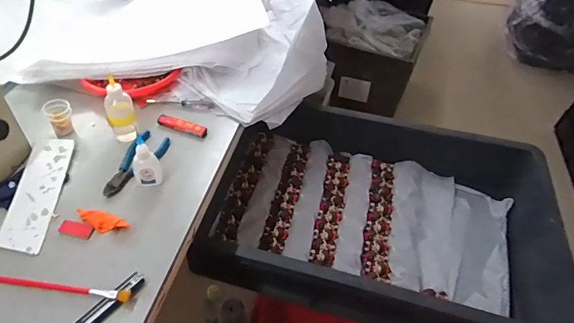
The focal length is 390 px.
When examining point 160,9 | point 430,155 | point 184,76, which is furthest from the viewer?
point 430,155

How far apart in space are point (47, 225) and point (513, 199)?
0.82 metres

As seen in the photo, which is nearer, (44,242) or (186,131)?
(44,242)

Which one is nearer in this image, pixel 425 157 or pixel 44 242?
pixel 44 242

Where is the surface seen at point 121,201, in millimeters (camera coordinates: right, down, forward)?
(-215, 51, 476)

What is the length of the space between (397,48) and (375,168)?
3.268 feet

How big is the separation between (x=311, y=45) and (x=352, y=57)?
2.916 ft

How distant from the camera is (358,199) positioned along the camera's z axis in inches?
32.12

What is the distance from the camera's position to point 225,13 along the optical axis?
70.1 cm

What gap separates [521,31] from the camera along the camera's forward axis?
2.43 m

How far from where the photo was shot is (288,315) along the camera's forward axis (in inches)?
33.42

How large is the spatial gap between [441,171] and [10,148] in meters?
0.82

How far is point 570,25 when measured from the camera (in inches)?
88.30

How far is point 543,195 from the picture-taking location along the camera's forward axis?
757mm

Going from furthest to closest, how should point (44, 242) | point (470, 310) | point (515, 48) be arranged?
1. point (515, 48)
2. point (470, 310)
3. point (44, 242)

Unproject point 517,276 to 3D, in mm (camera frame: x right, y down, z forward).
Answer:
(393, 201, 717)

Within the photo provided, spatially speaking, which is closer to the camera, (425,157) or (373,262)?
(373,262)

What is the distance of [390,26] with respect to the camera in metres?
1.80

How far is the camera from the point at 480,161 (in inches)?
32.21

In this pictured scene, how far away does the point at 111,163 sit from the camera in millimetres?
524

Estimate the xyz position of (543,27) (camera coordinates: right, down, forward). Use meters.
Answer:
(1.346, -0.705, 2.321)

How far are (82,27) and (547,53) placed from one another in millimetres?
2511

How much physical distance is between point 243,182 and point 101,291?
17.53 inches
